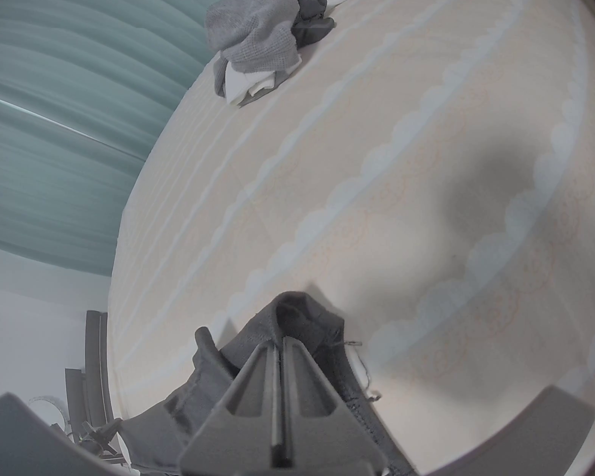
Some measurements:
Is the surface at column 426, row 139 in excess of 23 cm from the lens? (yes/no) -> No
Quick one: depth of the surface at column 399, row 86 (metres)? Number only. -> 0.113
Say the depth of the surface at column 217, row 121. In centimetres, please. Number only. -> 29.3
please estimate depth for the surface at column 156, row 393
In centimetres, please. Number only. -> 20.0
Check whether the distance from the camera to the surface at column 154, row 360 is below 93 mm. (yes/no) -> No
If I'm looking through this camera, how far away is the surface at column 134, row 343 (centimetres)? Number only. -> 29.8
